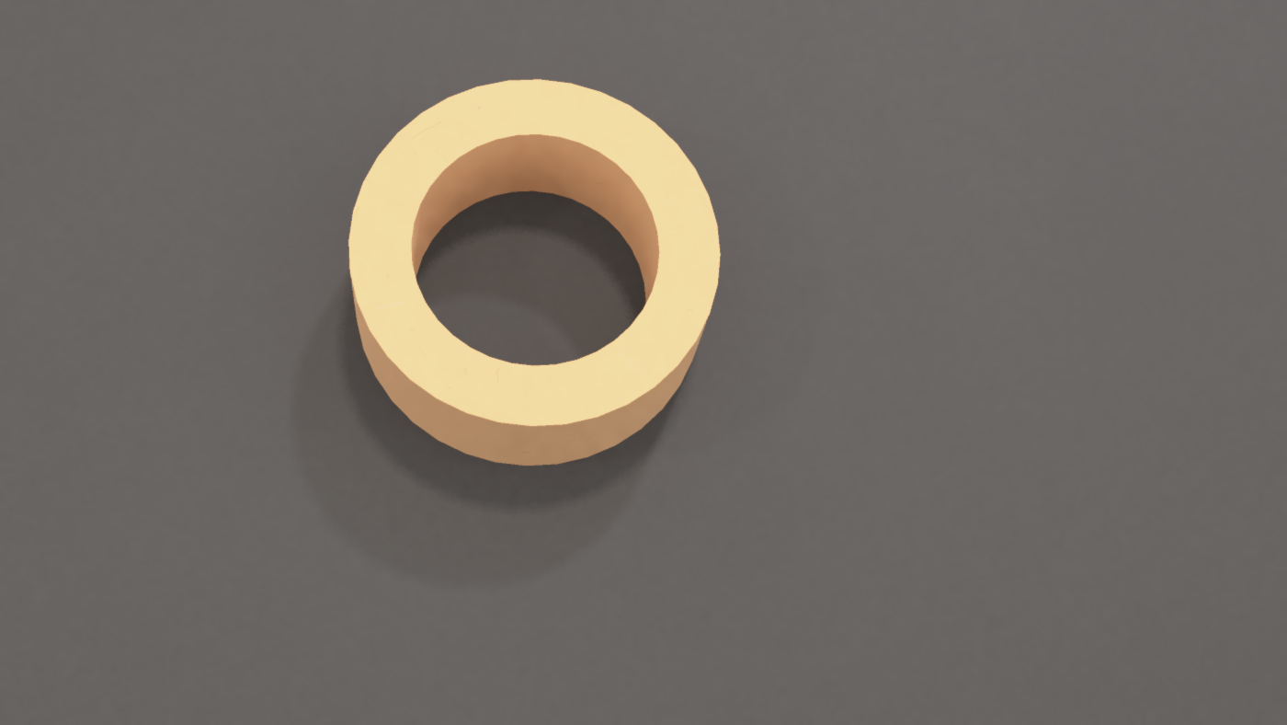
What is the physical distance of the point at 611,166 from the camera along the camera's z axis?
0.262 metres

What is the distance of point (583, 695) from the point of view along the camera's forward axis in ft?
0.845

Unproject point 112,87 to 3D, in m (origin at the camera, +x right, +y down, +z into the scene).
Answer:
(-0.074, -0.038, 0.278)

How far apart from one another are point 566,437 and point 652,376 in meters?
0.014

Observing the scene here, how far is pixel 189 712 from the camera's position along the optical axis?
0.252 m

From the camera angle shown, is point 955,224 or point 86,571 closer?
point 86,571

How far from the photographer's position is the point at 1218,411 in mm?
278

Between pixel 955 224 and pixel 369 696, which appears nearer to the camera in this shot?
pixel 369 696

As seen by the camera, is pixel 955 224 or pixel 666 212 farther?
pixel 955 224

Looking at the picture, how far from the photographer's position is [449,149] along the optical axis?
10.19 inches

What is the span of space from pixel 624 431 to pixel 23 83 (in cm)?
9.8

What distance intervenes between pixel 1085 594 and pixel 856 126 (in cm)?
7.4

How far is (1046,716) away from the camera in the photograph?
262 millimetres

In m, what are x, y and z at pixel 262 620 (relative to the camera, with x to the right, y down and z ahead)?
(-0.049, 0.033, 0.257)

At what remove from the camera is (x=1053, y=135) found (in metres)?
0.289

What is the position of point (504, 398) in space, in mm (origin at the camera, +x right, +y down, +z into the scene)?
(-17, 5, 249)

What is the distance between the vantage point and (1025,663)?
264 mm

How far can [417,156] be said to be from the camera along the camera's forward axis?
25.8cm

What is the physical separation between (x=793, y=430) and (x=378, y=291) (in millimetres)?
60
